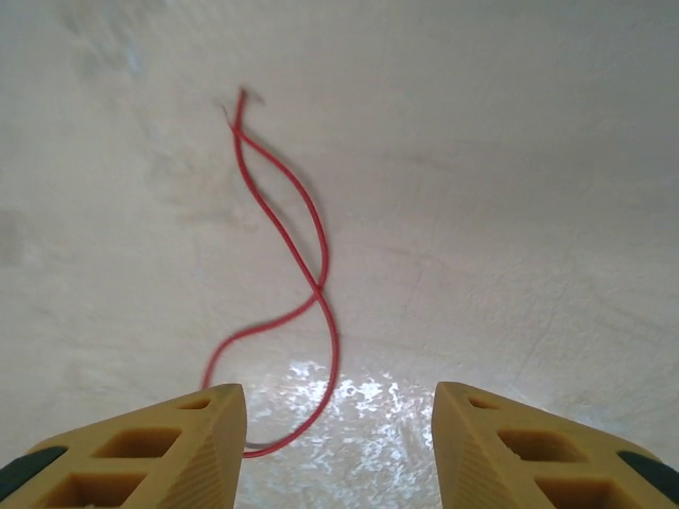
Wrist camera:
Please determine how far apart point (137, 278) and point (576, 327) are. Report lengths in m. ~0.240 m
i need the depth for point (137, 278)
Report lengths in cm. Somewhere near 25.6 cm.
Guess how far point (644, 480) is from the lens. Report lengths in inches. Around 2.2 in.
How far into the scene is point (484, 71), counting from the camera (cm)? Depth: 18.6 cm.
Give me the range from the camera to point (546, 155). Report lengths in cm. Estimated at 18.0 cm.
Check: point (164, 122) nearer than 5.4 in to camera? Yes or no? no
